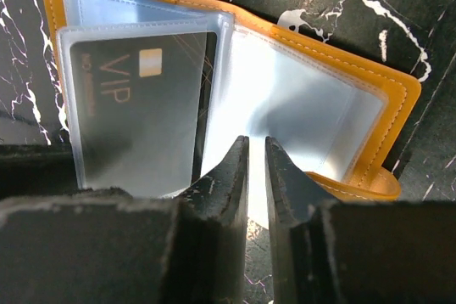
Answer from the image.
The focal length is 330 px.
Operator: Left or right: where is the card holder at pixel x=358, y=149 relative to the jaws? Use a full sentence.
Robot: To bring the tool in line with the card holder at pixel x=358, y=149, nudge it right.
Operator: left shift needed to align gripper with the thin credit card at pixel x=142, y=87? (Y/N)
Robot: Y
